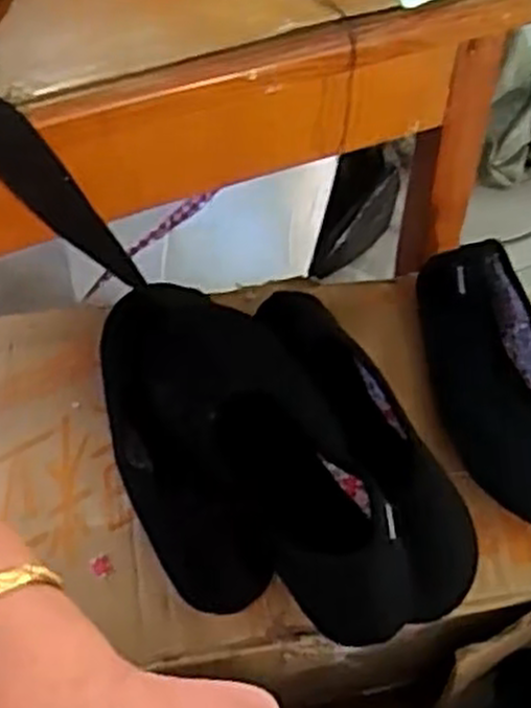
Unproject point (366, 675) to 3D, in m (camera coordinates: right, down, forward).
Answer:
(0.079, 0.247, 0.671)

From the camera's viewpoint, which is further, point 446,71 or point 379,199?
point 379,199

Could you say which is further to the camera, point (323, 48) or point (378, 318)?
point (378, 318)

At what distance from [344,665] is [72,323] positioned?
34.9 centimetres

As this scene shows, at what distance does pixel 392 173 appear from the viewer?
107.3 centimetres

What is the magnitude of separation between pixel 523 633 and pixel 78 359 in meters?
0.40

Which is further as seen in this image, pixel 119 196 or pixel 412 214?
pixel 412 214

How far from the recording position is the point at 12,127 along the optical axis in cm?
46.9

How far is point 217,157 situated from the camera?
1.828ft

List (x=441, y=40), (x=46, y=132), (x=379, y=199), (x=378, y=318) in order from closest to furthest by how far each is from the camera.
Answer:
(x=46, y=132), (x=441, y=40), (x=378, y=318), (x=379, y=199)

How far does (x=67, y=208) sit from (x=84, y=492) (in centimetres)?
21.3

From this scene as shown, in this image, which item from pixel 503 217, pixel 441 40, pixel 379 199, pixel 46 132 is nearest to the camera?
pixel 46 132

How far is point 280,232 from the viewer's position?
1.04m

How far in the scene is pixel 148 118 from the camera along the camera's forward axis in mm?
487

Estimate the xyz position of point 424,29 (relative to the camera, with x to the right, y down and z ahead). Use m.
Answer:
(0.104, -0.213, 0.529)

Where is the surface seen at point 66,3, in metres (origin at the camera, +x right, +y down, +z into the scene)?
(-0.129, -0.227, 0.534)

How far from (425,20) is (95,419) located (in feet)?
1.27

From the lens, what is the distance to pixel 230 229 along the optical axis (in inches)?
41.22

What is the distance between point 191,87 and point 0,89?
10.6 centimetres

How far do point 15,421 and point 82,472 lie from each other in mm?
75

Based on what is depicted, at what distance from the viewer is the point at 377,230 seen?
110.2 centimetres

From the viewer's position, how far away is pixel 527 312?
677 millimetres

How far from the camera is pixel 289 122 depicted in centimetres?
55.1
